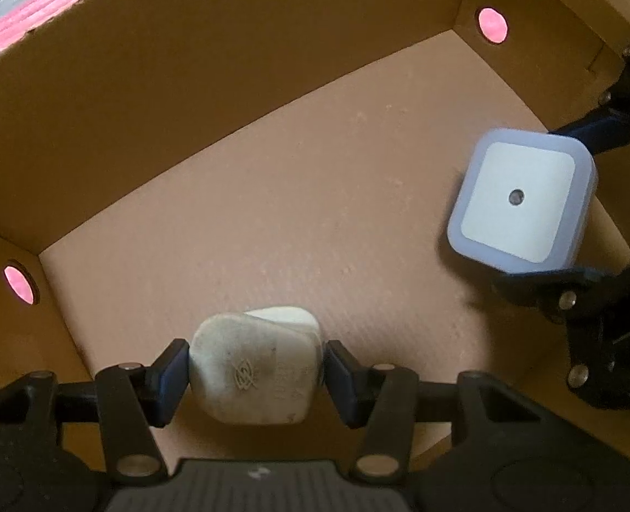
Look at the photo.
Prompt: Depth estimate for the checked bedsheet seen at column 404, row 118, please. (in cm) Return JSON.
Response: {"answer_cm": null}

Prompt: distance between the grubby white plug seen at column 256, row 370 and the spot at pixel column 16, row 375 (cm)? Return JSON.
Response: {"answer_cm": 9.8}

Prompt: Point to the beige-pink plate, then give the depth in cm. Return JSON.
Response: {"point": null, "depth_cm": null}

Prompt: Camera-to-spot at pixel column 484, row 356 range (cm)? Return JSON.
Response: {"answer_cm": 19.8}

